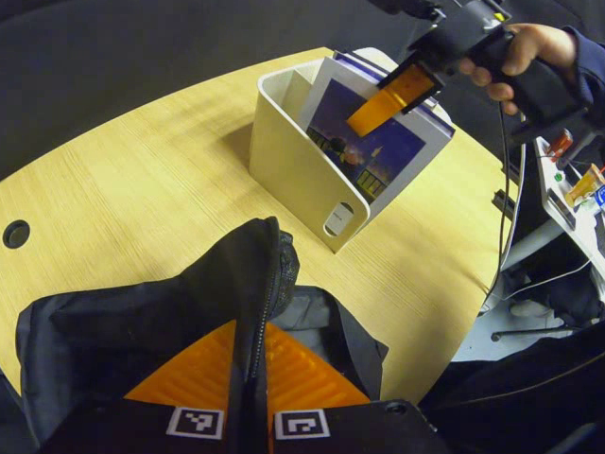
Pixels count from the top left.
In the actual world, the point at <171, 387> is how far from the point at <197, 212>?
36.5 cm
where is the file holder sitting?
It's on a light wood-look table with a curved edge.
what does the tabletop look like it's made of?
Light wood or wood laminate
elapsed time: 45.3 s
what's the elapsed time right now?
The elapsed time is 45.3 s.
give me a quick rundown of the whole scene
A hand at the upper right holds a black gripper with orange fingers at some books or folders in an off-white file holder on a table. In the foreground, another pair of orange fingers is at the zippered edge of an open black bag. Part of a white desk with some small items on it shows at the far right.
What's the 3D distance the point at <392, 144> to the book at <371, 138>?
Best guess: 2.5 cm.
